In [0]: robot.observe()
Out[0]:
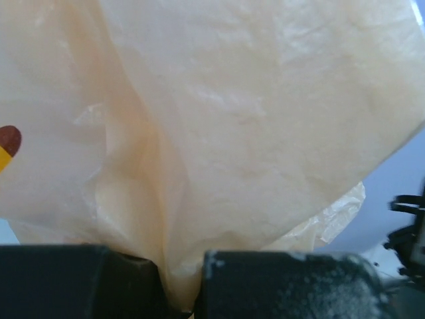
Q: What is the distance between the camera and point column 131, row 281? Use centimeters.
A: 4.5 centimeters or so.
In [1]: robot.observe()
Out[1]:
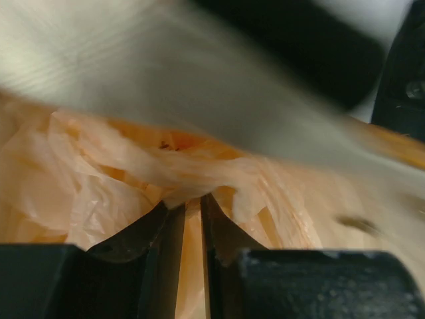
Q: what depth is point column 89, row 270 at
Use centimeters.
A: It's 3.9 centimeters away.
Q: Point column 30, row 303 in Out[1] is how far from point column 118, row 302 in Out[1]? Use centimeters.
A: Estimated: 2.7 centimeters.
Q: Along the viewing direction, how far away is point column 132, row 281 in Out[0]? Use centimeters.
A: 4.5 centimeters, roughly.
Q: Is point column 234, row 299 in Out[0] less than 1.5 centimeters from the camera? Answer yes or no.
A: no
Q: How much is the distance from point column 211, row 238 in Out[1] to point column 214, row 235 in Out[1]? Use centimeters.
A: 0.2 centimeters or so.
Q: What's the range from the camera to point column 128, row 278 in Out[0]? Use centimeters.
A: 4.4 centimeters from the camera.
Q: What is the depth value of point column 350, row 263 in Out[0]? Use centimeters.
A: Looks like 3.3 centimeters.
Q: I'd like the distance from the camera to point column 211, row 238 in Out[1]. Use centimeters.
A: 8.6 centimeters from the camera.
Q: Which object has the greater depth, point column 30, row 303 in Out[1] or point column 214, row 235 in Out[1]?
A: Point column 214, row 235 in Out[1] is more distant.
